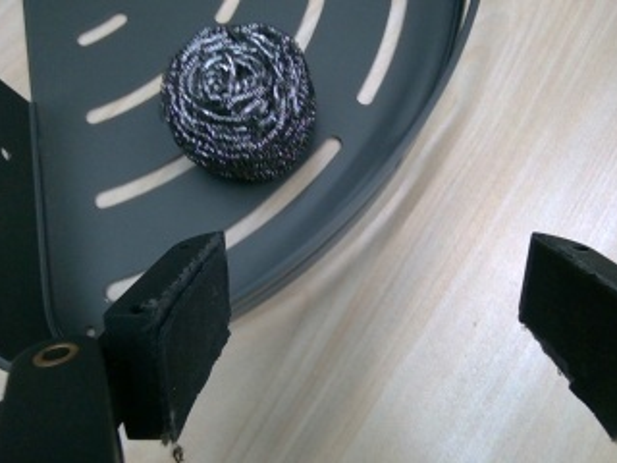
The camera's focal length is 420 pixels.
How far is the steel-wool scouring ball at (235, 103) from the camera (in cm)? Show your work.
Physical span ~ 5.6 cm
Edge pixels: (162, 103), (315, 103)
Span in the image = 315 - 162 = 153 px
Depth = focal length * physical span / span in the image = 420 * 5.6 / 153 = 15.4 cm
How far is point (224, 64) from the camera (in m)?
0.15
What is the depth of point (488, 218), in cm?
18.5
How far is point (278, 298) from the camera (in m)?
0.17
